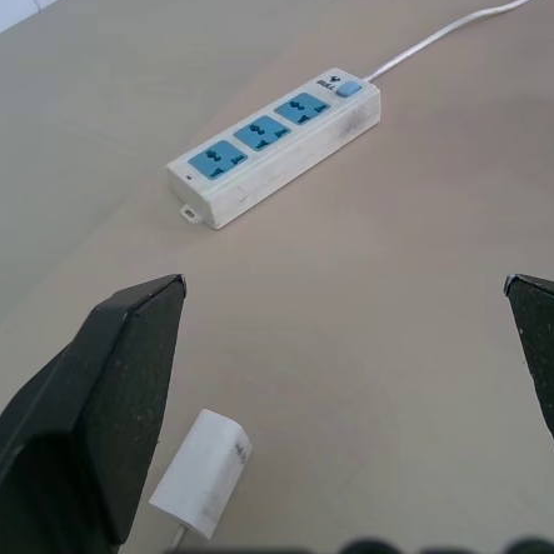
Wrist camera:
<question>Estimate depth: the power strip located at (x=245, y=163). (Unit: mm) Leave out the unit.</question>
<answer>346</answer>
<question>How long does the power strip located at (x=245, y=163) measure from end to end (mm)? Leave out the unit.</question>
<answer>174</answer>
